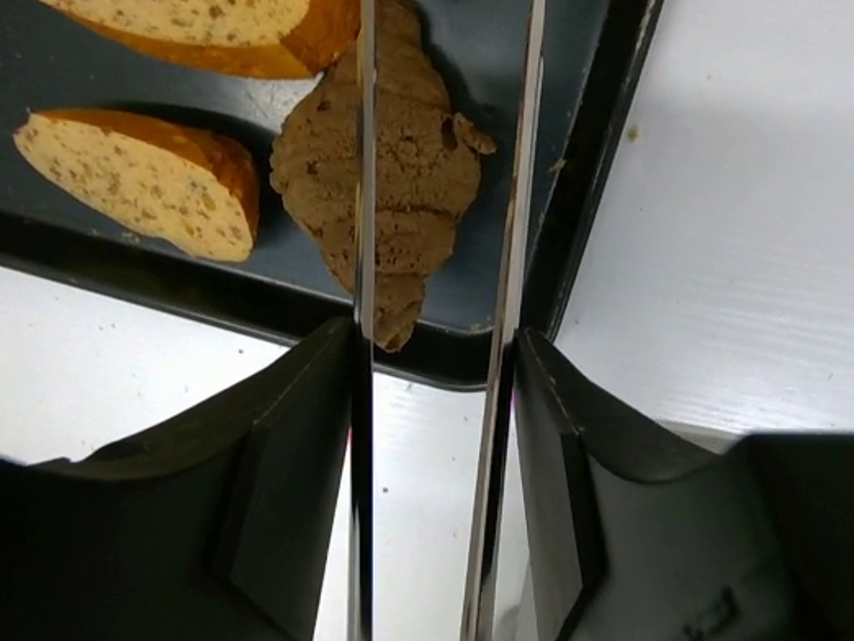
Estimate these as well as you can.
Give the horizontal offset in the image from the fingertips to the bread at (175, 183). Round it.
Answer:
left: 10 centimetres
is the gripper right of the black tray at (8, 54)
True or false?
Answer:
true
Along the approach axis, how far is the black tray ahead of the jaws? Round it.
Answer:
15 centimetres
